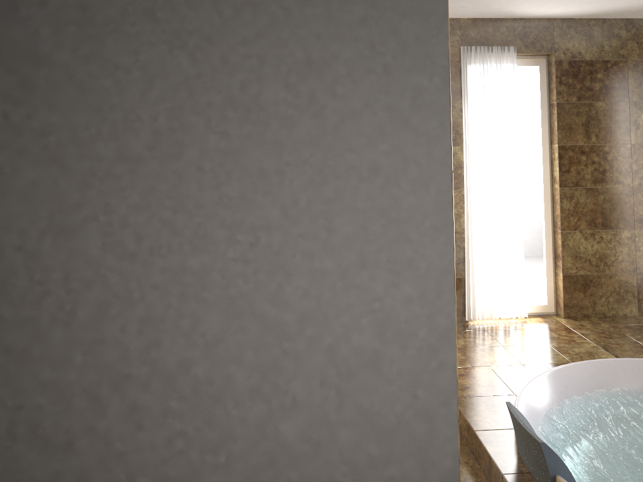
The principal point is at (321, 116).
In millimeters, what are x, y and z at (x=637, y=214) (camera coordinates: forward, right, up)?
(4542, 2646, -821)

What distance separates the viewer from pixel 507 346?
3865 mm

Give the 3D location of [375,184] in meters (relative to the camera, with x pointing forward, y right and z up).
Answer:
(0.59, 0.06, -0.07)

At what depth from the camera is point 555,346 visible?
3.87 m

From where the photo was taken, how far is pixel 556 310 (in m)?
4.58

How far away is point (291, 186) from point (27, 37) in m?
0.32

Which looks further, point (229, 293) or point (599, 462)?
point (599, 462)

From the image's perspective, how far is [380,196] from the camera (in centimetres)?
59

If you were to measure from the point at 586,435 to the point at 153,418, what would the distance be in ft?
8.86

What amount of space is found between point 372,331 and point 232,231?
0.18 meters

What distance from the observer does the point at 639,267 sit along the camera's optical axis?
178 inches

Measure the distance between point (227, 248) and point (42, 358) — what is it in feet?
0.71

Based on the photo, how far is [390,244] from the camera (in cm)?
58

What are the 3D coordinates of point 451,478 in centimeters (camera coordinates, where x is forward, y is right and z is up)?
(58, 14, -38)

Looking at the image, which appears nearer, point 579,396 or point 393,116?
point 393,116

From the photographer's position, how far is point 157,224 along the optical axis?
57cm

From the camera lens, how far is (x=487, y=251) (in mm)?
4418

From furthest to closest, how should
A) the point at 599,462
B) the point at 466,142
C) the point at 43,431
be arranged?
the point at 466,142 > the point at 599,462 > the point at 43,431

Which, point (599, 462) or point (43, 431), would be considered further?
point (599, 462)

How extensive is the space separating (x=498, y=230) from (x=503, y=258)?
0.73ft

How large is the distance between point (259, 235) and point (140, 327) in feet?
0.50

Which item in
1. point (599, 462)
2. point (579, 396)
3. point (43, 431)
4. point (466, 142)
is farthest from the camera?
point (466, 142)

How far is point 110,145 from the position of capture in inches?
22.5
